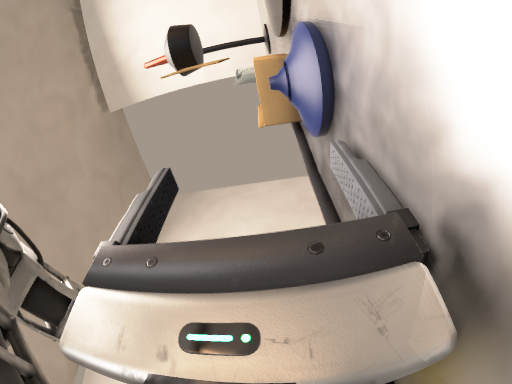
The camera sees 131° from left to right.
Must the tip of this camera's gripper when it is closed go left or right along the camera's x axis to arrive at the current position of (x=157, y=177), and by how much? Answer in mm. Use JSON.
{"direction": "left", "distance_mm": 61}

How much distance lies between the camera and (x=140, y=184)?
106.15 inches

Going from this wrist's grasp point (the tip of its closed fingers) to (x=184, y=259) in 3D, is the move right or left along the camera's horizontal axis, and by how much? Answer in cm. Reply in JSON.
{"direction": "left", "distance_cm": 1.7}

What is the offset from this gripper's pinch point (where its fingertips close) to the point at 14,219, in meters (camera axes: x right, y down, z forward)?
(-1.654, 0.207, 0.737)

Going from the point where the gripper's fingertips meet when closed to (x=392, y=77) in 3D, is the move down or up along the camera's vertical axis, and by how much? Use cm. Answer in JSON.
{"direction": "up", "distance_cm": 2.8}

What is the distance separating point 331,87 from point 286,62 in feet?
0.185

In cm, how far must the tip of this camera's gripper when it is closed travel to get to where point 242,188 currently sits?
255.1

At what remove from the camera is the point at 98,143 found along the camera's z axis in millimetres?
1920

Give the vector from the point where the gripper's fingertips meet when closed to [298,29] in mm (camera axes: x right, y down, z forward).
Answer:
(40, -117, -1)

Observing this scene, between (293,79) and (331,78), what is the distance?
0.132 feet

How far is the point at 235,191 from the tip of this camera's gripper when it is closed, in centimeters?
253.1

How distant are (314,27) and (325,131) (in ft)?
0.292

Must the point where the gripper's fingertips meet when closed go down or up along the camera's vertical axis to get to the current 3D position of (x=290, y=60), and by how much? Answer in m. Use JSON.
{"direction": "up", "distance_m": 0.095}

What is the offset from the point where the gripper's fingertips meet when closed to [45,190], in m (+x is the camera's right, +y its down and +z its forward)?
(-1.650, 0.006, 1.065)

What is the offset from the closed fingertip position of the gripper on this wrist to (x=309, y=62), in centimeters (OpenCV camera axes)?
(4.4, -7.7, -0.8)

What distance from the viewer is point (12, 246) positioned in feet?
0.363

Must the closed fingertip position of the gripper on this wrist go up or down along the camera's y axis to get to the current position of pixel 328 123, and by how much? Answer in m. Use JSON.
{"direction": "up", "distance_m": 0.037}

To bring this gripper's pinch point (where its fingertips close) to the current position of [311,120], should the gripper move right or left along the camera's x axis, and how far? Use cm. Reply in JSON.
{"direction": "right", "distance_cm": 5.1}

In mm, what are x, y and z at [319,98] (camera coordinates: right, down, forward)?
(47, -69, 152)

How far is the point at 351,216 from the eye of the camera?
0.159 metres
